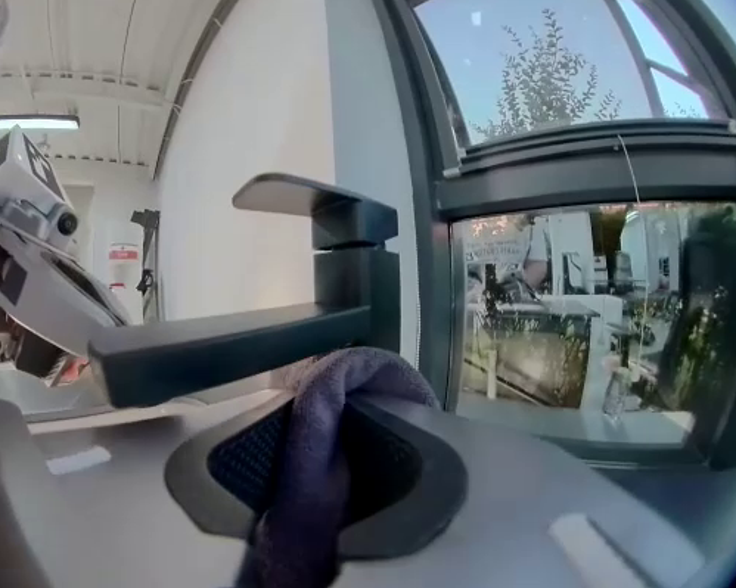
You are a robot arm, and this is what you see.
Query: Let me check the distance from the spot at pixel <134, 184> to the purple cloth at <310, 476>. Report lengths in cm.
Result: I'd say 476.5 centimetres.
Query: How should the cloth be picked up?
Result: Pinch a fold and lift gently
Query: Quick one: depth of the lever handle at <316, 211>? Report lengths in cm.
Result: About 11.7 centimetres.
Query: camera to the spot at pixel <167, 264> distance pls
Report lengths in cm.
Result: Somewhere near 120.8 centimetres.
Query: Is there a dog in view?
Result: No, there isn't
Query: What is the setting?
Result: Indoors, beside a dark-framed window
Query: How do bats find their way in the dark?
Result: Many bats use echolocation, making sounds and listening for the echoes.
